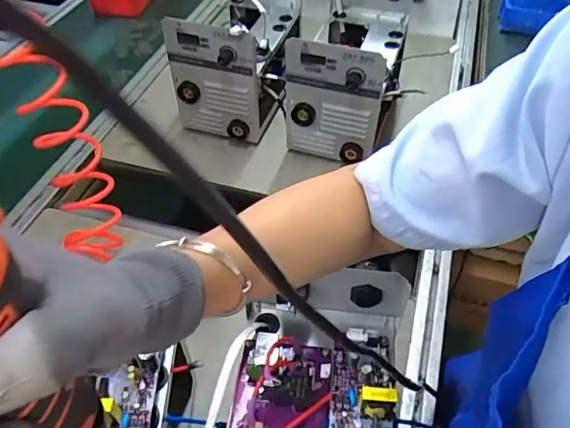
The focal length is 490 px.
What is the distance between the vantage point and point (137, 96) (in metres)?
0.987

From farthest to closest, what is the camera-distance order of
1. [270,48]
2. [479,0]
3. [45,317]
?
[479,0]
[270,48]
[45,317]

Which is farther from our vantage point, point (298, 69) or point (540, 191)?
point (298, 69)

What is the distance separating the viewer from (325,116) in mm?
780

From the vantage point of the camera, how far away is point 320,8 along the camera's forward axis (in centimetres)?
119.3

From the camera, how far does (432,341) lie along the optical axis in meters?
0.635

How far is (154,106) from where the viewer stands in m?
0.999

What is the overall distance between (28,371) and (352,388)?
1.071 feet

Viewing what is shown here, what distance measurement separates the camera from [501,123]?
0.852 feet

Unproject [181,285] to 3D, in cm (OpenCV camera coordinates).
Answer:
(-5.3, 3.6, 24.7)

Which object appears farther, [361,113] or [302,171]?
[302,171]

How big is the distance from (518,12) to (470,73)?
0.197m

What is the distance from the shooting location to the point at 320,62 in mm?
719

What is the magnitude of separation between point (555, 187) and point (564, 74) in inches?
2.38

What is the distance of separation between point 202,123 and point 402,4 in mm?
424

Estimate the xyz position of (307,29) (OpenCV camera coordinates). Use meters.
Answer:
(0.054, -0.438, 1.160)

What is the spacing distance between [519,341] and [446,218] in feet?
0.284

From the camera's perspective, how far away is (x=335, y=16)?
2.977 ft

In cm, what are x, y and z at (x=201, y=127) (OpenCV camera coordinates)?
(-15.4, -15.9, 89.5)

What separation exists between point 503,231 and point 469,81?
82.9 cm

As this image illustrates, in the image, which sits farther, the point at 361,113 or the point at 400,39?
the point at 400,39

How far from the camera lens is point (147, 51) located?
1.143 meters

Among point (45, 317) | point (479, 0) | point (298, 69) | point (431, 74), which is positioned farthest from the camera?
point (479, 0)
